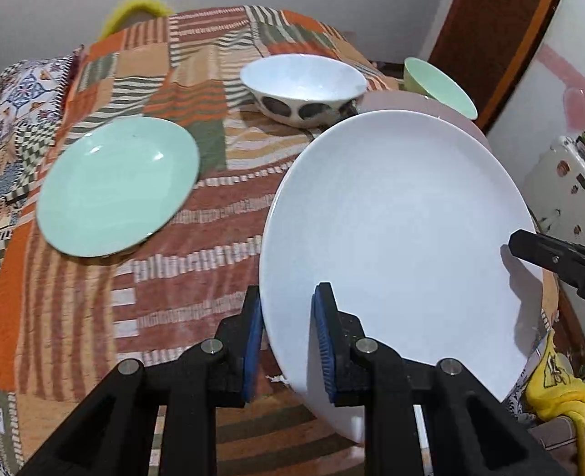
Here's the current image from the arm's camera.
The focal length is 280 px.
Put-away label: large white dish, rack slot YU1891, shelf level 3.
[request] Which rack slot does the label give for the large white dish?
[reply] The label gives rack slot YU1891.
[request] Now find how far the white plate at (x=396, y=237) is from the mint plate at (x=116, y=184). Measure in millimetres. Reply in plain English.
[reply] Straight-line distance, the mint plate at (x=116, y=184) to the white plate at (x=396, y=237): 258 mm.
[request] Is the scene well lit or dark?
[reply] The scene is well lit, with the dishes and patterns clearly visible.
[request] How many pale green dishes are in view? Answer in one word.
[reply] Two
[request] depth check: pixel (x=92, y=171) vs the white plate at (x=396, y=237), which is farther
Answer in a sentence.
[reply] Given pixel (x=92, y=171) and the white plate at (x=396, y=237), the farther one from the lens is pixel (x=92, y=171).
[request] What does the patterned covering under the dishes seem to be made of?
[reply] Woven or printed fabric
